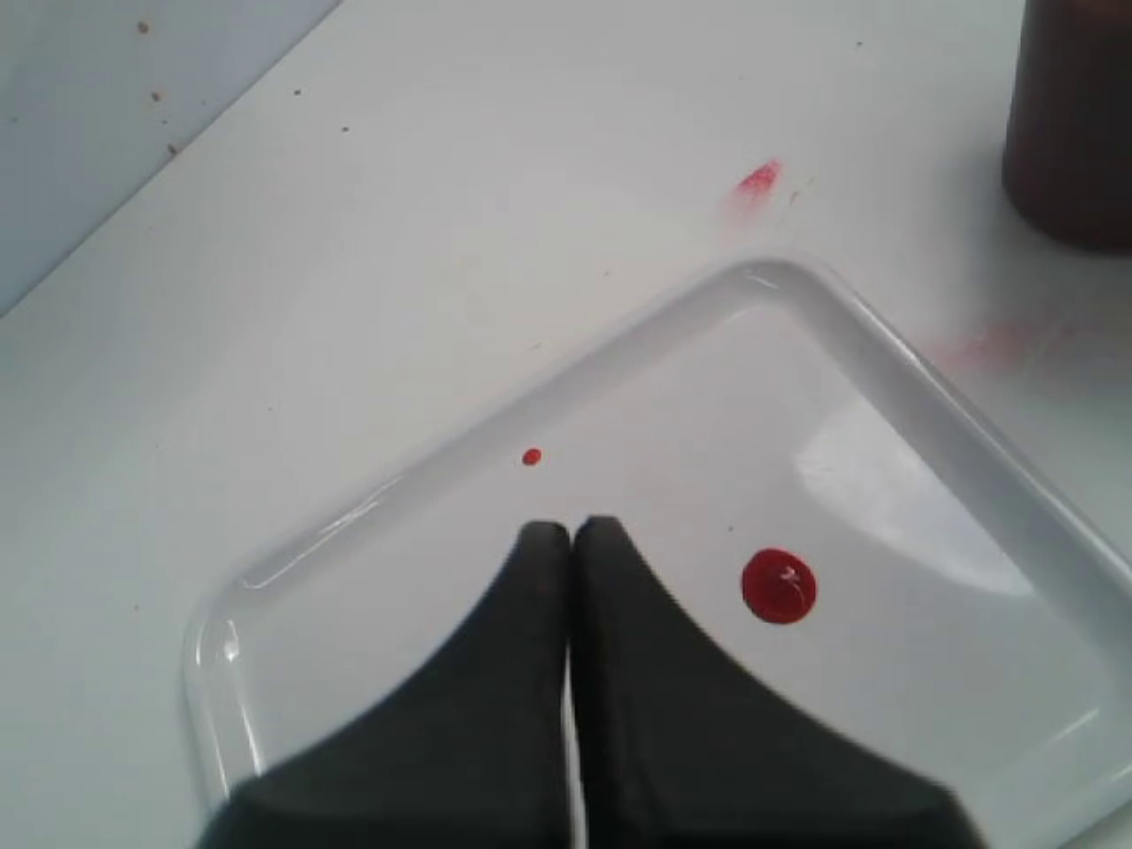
Determine whether the blob at pixel [779, 588] must move left or right to become horizontally centred in the image.
left
To reach the blob at pixel [779, 588] in this image, which way should the tray at pixel [761, 275] go vertically?
down
Looking at this image, is the blob at pixel [779, 588] narrow enough for a gripper whose fingers open to 1 centimetre? (yes/no)
No.
